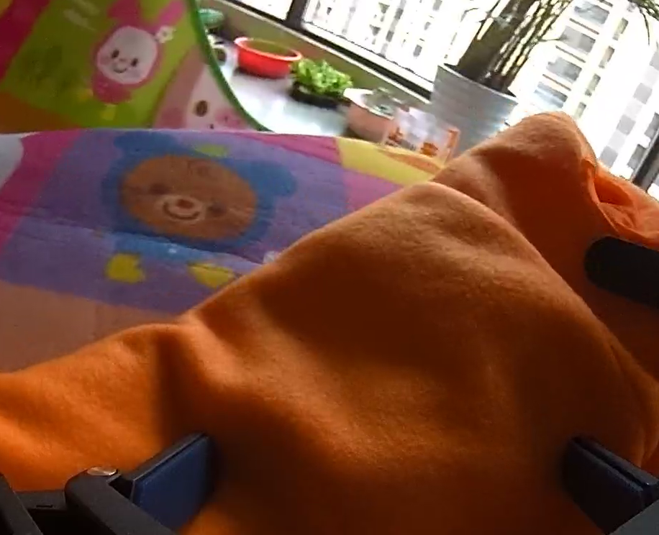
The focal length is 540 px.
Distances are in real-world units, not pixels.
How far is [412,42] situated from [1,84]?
2.233 m

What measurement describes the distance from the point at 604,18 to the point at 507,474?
6.864 ft

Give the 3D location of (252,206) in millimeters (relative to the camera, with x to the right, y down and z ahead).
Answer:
(-48, -38, 331)

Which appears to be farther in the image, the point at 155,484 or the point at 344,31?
the point at 344,31

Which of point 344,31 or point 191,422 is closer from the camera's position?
point 191,422

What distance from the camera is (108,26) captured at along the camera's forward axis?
1.639ft

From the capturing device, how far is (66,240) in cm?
25.9

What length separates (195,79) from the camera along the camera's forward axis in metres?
0.612

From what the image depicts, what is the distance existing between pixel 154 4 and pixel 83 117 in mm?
144

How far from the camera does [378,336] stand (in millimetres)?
138

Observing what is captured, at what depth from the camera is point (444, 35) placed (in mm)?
2264

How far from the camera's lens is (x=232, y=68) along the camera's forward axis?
243.3cm

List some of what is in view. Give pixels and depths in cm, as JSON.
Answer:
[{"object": "colourful play mat", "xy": [30, 211], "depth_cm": 26.6}, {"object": "red bowl", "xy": [265, 56], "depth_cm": 238.8}, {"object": "orange fleece garment", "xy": [390, 340], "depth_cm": 13.7}]

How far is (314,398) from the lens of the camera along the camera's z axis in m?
0.130

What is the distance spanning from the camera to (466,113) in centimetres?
170.9

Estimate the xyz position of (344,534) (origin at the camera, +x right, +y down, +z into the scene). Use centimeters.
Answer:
(0.2, 6.4, 11.8)

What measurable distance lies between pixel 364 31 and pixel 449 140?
1.180 meters
